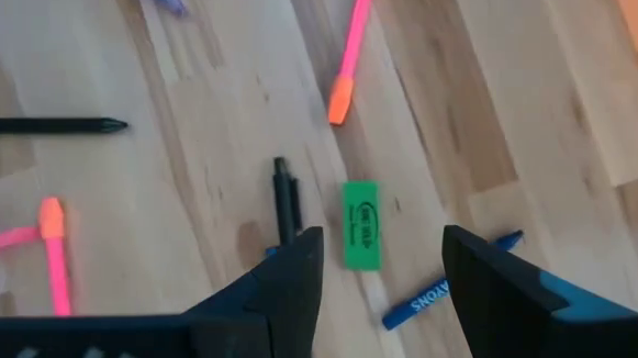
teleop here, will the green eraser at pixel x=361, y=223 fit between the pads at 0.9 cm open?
Nope
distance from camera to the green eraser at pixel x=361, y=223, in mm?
That's 193 mm.
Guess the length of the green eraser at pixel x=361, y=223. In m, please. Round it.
Maybe 0.05 m.
